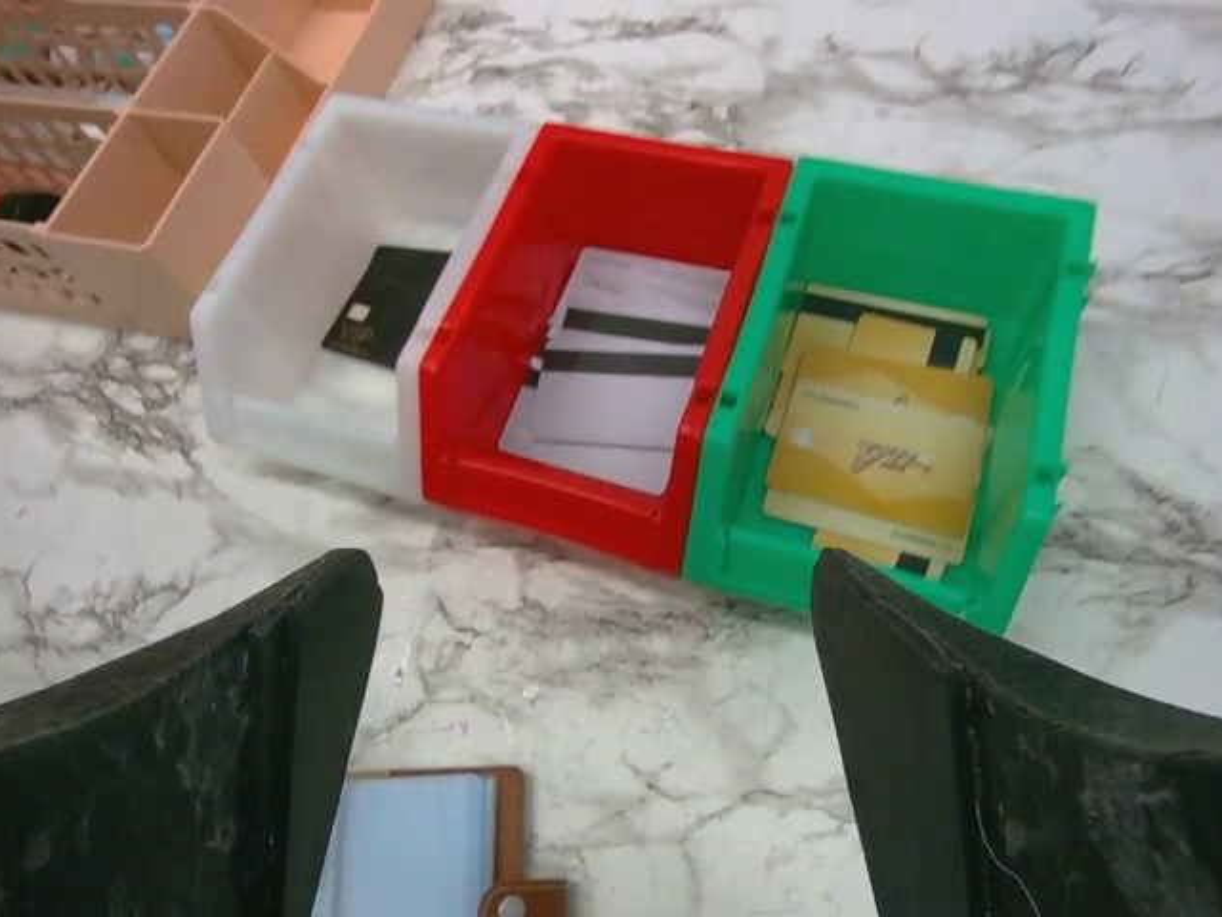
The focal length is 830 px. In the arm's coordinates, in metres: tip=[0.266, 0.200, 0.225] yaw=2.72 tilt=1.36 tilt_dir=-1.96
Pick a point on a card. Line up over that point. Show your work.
Card: at (375, 323)
Where the gripper would land: (693, 750)
Gap right in the image ≈ -0.159 m
Gap up in the image ≈ 0.223 m
Image right, in the arm's axes = (cos(yaw), sin(yaw)) = (cos(2.72), sin(2.72)) = (-0.912, 0.409)
Image up, in the arm's axes = (-sin(yaw), cos(yaw)) = (-0.409, -0.912)
Move = gap right × image right + gap up × image up = -0.159 × (-0.912, 0.409) + 0.223 × (-0.409, -0.912) = (0.054, -0.268) m
Target = tip + move = (0.266, 0.200) + (0.054, -0.268) = (0.320, -0.068) m
Distance to move = √(0.054² + (-0.268)²) = 0.273 m
Lined up already (within 0.02 m)? 0.273 ≥ 0.02, so no
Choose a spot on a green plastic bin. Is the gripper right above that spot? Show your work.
Green plastic bin: at (961, 247)
Where the gripper would land: (693, 750)
Gap right in the image ≈ 0.131 m
Gap up in the image ≈ 0.194 m
Image right, in the arm's axes = (cos(yaw), sin(yaw)) = (cos(2.72), sin(2.72)) = (-0.912, 0.409)
Image up, in the arm's axes = (-sin(yaw), cos(yaw)) = (-0.409, -0.912)
Move = gap right × image right + gap up × image up = 0.131 × (-0.912, 0.409) + 0.194 × (-0.409, -0.912) = (-0.199, -0.123) m
Target = tip + move = (0.266, 0.200) + (-0.199, -0.123) = (0.067, 0.077) m
Distance to move = √((-0.199)² + (-0.123)²) = 0.234 m
Lined up (within 0.02 m)? 0.234 ≥ 0.02, so no
